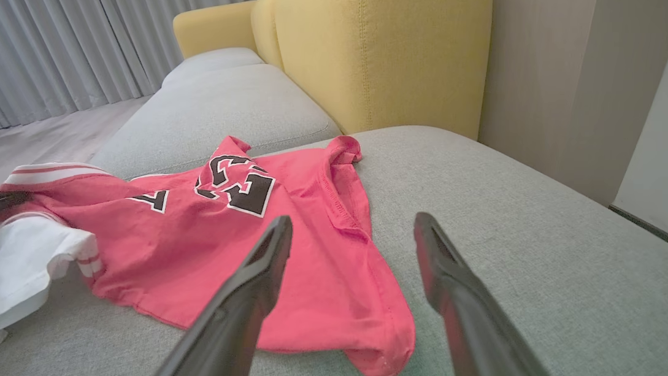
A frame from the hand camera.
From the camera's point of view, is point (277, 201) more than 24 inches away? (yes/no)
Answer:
no
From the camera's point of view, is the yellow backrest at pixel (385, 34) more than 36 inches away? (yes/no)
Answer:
no
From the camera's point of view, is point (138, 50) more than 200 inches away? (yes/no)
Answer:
no
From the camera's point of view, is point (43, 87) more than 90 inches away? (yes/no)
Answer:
yes
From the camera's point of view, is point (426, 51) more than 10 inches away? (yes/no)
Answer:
yes
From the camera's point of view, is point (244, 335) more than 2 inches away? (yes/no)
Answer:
yes
